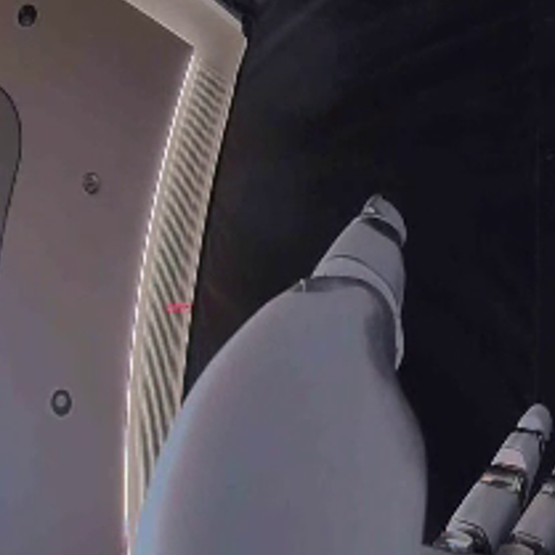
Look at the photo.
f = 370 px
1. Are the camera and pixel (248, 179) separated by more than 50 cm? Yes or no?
Yes.
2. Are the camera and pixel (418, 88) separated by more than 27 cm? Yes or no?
Yes.
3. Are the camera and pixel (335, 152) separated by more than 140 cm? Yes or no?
No.
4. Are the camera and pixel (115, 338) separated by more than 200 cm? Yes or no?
No.
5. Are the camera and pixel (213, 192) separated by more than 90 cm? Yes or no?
Yes.
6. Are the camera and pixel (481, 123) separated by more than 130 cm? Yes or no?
No.
